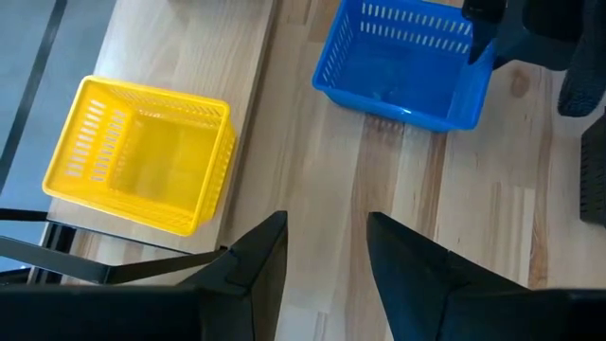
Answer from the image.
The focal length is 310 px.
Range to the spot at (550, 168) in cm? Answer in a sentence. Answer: The estimated depth of the spot at (550, 168) from the camera is 30 cm.
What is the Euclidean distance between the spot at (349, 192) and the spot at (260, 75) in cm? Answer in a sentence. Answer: The actual distance between the spot at (349, 192) and the spot at (260, 75) is close to 18 cm.
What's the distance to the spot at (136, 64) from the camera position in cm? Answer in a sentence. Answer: Along the camera's viewing axis, the spot at (136, 64) is 35 cm out.
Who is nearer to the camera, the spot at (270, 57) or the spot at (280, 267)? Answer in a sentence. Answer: Comparing the spot at (270, 57) with the spot at (280, 267), the nearer to the camera is the spot at (280, 267).
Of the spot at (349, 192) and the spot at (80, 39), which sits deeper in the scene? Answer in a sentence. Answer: In this photo, of the spot at (349, 192) and the spot at (80, 39), the more distant one is the spot at (80, 39).
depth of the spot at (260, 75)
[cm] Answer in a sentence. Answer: The spot at (260, 75) is at a depth of 37 cm.
